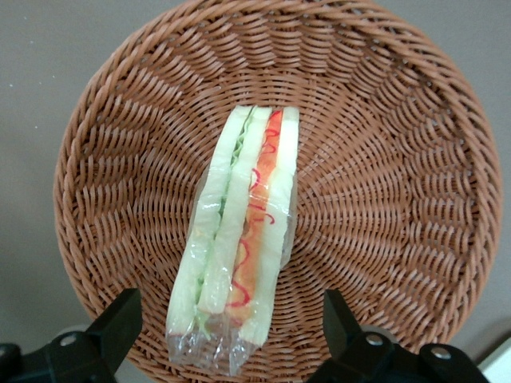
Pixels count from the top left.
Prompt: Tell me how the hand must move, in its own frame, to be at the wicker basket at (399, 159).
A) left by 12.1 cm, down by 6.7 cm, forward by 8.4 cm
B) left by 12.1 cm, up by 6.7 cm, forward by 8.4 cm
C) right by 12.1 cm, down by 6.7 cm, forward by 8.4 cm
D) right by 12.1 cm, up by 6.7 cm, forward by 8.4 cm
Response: D)

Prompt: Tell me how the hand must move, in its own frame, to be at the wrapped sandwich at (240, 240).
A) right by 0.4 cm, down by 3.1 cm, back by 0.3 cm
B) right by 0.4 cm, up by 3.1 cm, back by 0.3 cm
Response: B)

